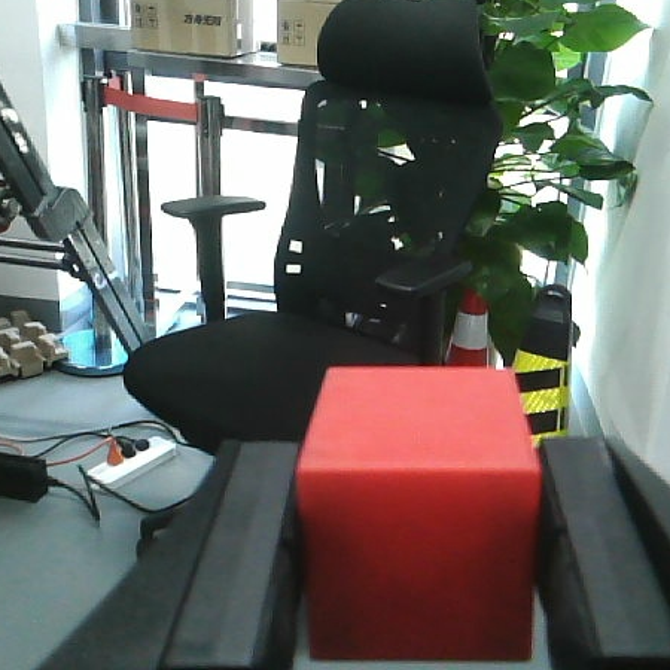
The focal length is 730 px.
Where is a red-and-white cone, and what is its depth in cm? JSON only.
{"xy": [468, 338], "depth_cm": 182.7}
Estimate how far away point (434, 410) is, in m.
0.101
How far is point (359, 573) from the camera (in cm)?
9.2
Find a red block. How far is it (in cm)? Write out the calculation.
Pixel: (419, 483)
Edge pixels: (300, 513), (538, 513)
Size in pixels = 538 - 300 = 238 px
Real size ≈ 2.9 cm
Depth = focal length × real size / size in pixels = 730 × 2.9 / 238 = 8.9 cm
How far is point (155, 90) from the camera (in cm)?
203.2
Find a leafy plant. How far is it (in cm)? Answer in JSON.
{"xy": [545, 14], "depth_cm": 157.2}
